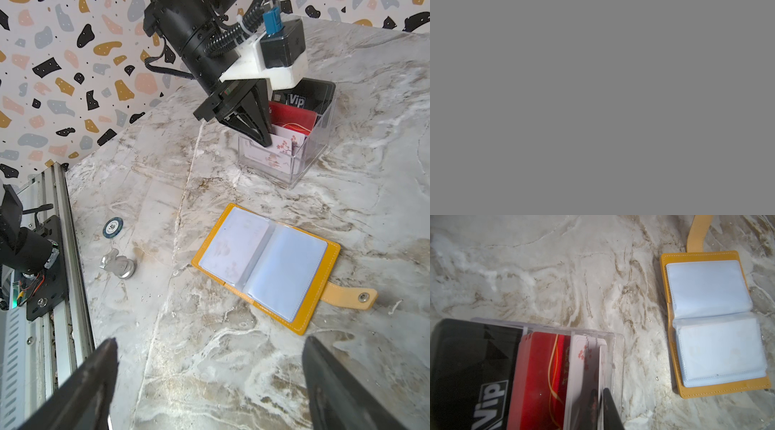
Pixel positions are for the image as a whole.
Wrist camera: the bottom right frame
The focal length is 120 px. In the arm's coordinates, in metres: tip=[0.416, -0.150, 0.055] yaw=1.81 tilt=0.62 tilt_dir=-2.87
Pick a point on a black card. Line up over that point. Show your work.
Black card: pixel (467, 373)
Going straight down, the gripper lands at: (599, 382)
Error right in the image ≈ -0.078 m
Error up in the image ≈ 0.022 m
Image right, in the arm's axes = (cos(yaw), sin(yaw)) = (cos(1.81), sin(1.81)) = (-0.237, 0.972)
Image up, in the arm's axes = (-sin(yaw), cos(yaw)) = (-0.972, -0.237)
Move = error right × image right + error up × image up = -0.078 × (-0.237, 0.972) + 0.022 × (-0.972, -0.237) = (-0.003, -0.081) m
Target = tip + move = (0.416, -0.150) + (-0.003, -0.081) = (0.413, -0.231) m
Length of the move = √((-0.003)² + (-0.081)²) = 0.081 m
Lined up before moving (within 0.02 m)? 0.081 ≥ 0.02, so no
